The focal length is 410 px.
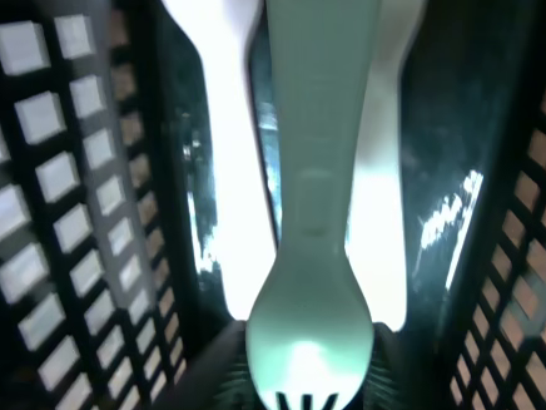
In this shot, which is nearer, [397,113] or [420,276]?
[397,113]

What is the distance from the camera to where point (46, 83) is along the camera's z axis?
0.08m

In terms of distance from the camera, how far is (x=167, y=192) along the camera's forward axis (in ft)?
0.44

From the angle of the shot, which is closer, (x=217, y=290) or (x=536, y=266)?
(x=536, y=266)

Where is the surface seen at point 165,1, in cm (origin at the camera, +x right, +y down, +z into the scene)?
(-2.9, -5.5, 11.2)

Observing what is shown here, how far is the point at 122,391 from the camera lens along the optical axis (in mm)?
115

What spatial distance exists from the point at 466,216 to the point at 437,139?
0.03 metres

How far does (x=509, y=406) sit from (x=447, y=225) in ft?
0.18

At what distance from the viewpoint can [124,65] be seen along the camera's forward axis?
103 millimetres

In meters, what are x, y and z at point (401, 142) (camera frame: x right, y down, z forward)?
(0.040, -0.019, 0.122)

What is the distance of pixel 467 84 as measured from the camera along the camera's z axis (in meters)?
0.11

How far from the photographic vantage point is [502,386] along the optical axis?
0.11 meters

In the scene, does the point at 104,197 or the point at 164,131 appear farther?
the point at 164,131

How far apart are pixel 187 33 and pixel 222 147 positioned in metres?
0.03

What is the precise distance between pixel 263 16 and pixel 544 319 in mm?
108

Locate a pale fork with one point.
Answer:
(312, 232)

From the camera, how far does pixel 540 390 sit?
0.315 feet

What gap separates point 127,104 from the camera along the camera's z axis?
10.6 centimetres
